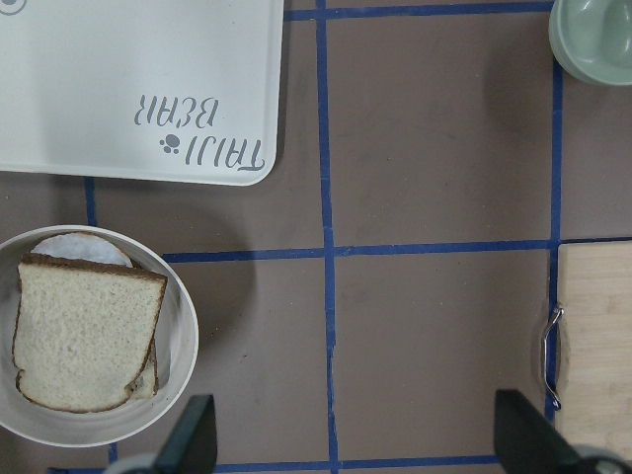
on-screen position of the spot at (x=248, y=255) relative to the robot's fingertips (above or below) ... above
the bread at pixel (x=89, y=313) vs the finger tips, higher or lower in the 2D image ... higher
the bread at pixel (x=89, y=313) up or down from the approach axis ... down
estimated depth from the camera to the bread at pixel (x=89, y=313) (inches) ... 16.9
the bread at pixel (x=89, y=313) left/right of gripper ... left
